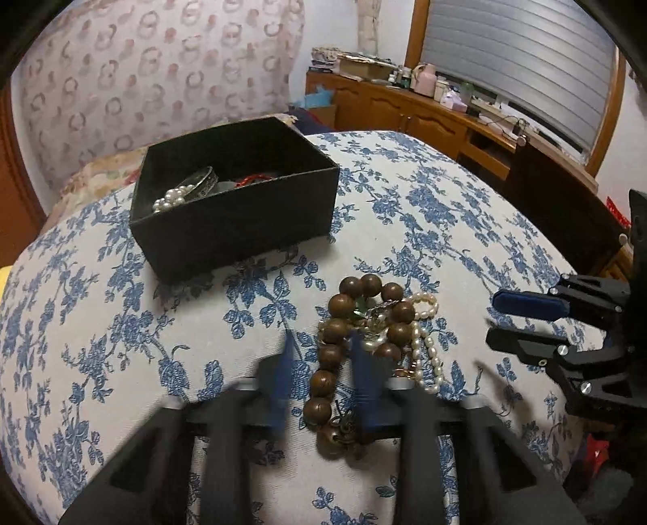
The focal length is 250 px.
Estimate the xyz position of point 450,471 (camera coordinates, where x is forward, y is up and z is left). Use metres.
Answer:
(0.088, -0.105, -0.068)

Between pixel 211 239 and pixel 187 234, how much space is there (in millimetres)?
16

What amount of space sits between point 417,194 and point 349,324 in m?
0.18

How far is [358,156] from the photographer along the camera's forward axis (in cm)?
28.8

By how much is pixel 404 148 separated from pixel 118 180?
43.51 inches

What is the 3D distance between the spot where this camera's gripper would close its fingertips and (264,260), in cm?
6.9

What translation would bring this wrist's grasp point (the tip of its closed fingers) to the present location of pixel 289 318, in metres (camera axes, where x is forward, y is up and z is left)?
(0.010, 0.010, 0.019)

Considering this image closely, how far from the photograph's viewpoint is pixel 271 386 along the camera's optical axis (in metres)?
0.08

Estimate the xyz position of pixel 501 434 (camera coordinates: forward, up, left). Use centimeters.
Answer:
(4.7, -4.6, -5.2)

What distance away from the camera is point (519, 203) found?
22.33 inches

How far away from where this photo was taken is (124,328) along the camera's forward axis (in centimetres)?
11.9

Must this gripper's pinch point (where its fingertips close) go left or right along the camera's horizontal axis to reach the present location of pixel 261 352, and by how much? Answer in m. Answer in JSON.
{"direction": "left", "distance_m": 0.033}

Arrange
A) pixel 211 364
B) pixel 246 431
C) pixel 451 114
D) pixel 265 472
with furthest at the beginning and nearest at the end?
pixel 451 114 > pixel 211 364 > pixel 265 472 > pixel 246 431

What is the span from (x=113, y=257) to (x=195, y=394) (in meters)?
0.14

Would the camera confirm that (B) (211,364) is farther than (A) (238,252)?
No

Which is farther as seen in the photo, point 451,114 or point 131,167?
point 451,114

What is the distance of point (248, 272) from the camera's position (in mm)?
158

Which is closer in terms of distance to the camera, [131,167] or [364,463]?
[364,463]

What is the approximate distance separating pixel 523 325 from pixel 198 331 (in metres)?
0.24

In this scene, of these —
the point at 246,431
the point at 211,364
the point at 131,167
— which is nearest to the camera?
the point at 246,431

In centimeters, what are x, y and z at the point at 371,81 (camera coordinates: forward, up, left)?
(127.9, 129.8, -32.5)

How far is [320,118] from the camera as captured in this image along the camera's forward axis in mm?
1594

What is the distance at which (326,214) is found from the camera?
169mm

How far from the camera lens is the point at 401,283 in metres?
0.17

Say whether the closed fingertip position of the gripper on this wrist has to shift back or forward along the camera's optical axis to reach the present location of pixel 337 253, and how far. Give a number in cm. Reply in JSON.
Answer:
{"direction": "forward", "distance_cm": 4.5}

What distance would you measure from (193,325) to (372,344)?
102 millimetres

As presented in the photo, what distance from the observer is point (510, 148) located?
0.79m
